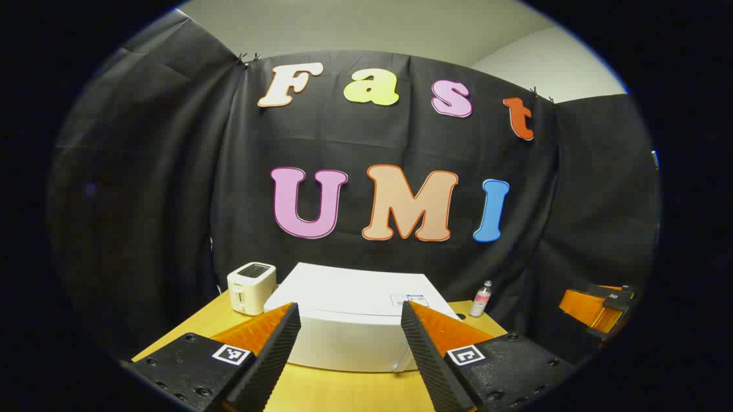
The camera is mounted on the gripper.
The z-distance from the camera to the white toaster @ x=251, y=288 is 52.8 cm.
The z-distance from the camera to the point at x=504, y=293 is 78.4 cm.
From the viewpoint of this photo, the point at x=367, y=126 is 77.3 cm away.
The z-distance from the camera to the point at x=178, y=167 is 54.5 cm.
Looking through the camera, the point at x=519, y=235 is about 73.1 cm away.
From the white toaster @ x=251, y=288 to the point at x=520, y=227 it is 107.6 cm.
